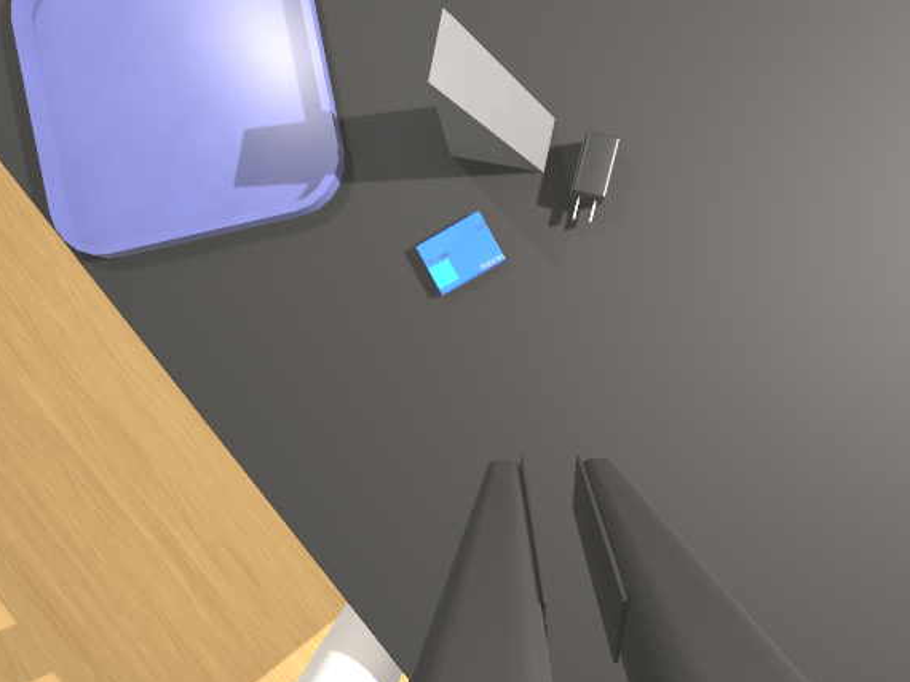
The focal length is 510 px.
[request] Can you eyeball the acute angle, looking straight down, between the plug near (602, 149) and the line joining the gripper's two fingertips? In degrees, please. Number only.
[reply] 75
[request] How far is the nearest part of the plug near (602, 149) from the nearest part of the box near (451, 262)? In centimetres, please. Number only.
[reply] 6.0
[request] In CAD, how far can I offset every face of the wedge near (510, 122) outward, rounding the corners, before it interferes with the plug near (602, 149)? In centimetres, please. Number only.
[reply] 2.5
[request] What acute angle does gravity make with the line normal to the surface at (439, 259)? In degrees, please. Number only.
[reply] 0
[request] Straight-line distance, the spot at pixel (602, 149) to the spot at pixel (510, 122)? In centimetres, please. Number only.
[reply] 7.5
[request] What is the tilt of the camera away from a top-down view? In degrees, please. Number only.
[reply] 6
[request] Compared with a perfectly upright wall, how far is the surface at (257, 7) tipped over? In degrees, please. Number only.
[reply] 90
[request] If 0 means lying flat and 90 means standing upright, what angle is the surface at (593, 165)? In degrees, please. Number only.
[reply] 0
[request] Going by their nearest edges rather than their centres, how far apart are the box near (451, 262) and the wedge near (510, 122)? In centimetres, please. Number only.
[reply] 4.1
